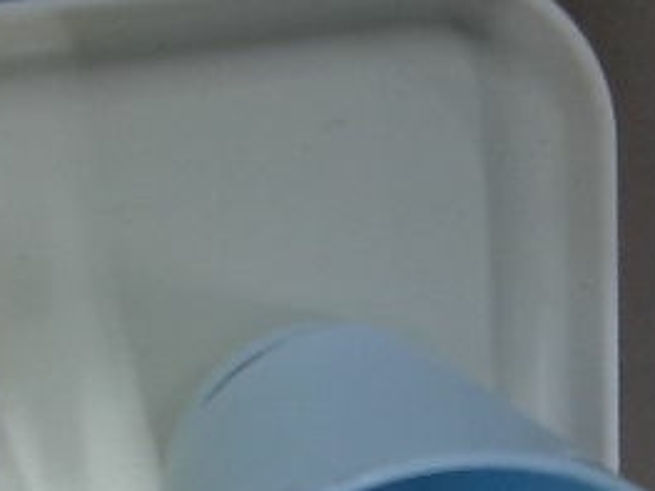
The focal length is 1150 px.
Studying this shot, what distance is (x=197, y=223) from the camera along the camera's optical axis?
0.20m

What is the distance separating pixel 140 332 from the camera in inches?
8.05

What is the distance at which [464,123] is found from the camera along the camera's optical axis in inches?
8.10

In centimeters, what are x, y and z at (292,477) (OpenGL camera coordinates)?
(-0.4, -2.7, -13.6)

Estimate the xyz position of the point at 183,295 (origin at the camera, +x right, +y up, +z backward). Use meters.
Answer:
(-0.026, -0.009, -0.204)

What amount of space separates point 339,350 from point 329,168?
3.2cm

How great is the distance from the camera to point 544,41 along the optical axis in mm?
201

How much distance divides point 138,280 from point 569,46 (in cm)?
8.4

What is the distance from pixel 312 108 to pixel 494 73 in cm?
3.2

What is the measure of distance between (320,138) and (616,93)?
5.5 centimetres

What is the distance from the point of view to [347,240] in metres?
0.21

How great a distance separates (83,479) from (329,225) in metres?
0.07

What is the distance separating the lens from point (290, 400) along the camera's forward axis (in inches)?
6.86

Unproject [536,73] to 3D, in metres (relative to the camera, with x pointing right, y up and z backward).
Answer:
(0.036, 0.029, -0.203)

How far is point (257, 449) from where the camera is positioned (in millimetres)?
155

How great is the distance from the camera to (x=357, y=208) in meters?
0.21

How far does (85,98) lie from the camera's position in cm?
19.2
